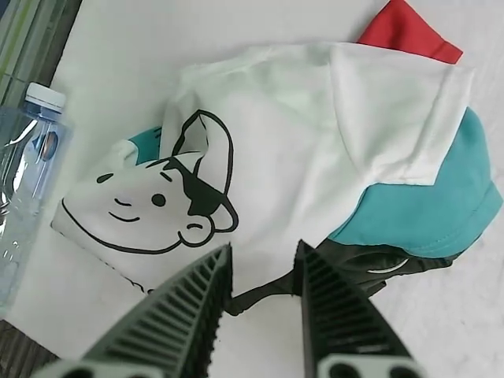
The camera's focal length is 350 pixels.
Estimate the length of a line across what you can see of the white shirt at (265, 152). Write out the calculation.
Real size ≈ 27.0 cm
Edge pixels: (98, 254), (422, 57)
Size in the image = √((422 − 98)² + (254 − 57)²) = 379 px
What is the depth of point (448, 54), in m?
0.269
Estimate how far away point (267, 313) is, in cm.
30.2
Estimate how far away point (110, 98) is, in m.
0.359
